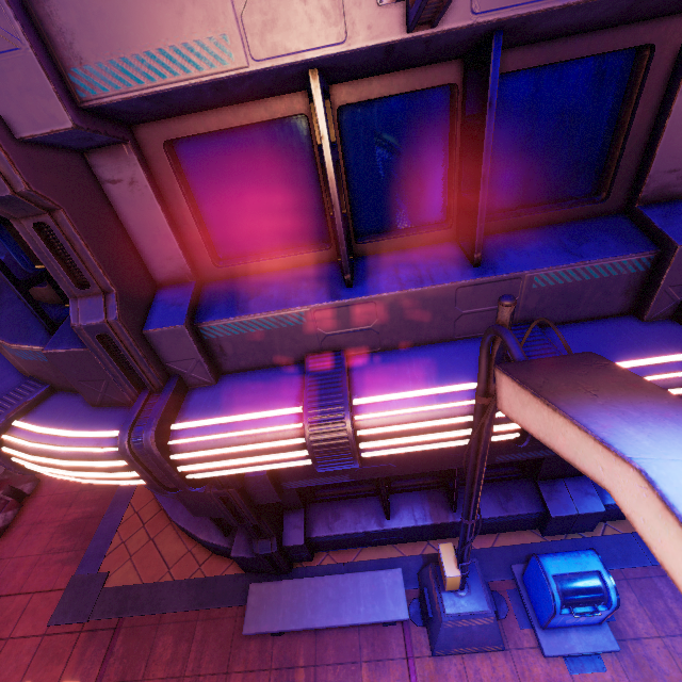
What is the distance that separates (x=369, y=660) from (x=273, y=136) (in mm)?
7006

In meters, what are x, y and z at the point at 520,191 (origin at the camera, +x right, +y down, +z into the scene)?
(1.70, -1.42, 3.23)

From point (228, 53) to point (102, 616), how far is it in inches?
341

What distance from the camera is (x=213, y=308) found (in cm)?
325

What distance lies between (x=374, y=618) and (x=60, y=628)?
5799 mm

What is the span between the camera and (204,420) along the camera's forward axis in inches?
121

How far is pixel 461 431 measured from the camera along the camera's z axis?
2.91 metres

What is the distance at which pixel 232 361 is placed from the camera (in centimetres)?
346

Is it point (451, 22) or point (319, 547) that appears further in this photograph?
point (319, 547)

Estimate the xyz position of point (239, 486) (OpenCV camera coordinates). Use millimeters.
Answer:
(-1303, 1863, 4367)

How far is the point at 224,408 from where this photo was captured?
3.18 m

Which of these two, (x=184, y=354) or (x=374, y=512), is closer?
(x=184, y=354)

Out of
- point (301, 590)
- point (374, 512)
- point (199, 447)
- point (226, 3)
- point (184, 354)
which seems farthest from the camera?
point (374, 512)

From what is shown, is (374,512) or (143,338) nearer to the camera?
(143,338)

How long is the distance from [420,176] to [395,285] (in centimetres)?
102

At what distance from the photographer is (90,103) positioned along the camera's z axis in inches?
83.7

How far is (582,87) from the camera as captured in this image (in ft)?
9.03

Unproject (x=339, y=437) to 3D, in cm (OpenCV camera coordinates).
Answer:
(-1, 80, 282)

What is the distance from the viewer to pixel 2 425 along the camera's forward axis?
3438 mm

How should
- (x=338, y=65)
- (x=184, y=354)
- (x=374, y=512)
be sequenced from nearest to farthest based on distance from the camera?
(x=338, y=65), (x=184, y=354), (x=374, y=512)

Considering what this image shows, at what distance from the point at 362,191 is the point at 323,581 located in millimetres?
5691

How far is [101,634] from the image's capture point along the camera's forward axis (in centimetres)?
597

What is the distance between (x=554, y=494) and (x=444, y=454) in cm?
272
